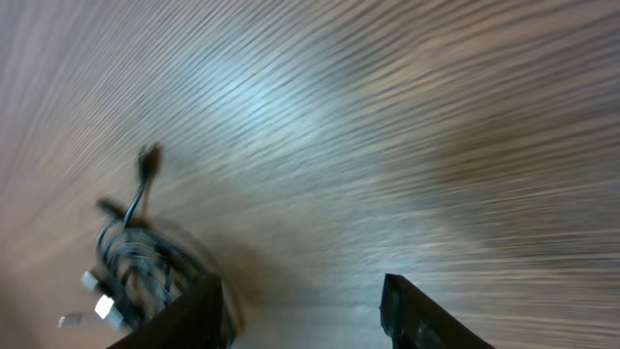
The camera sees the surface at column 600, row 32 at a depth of 0.077 m.
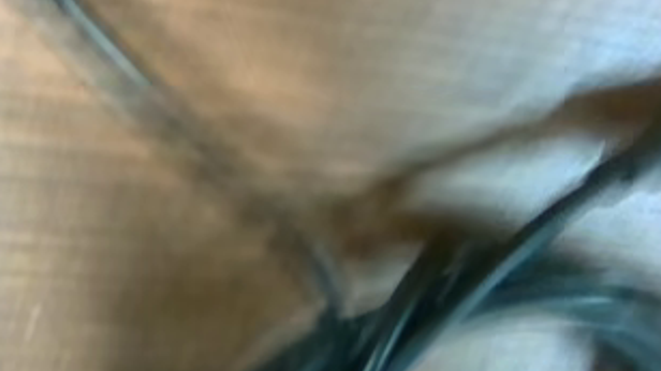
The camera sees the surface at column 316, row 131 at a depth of 0.111 m.
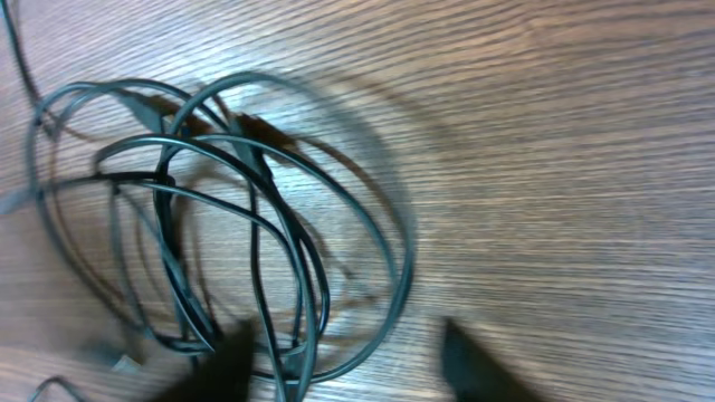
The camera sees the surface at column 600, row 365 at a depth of 0.122 m.
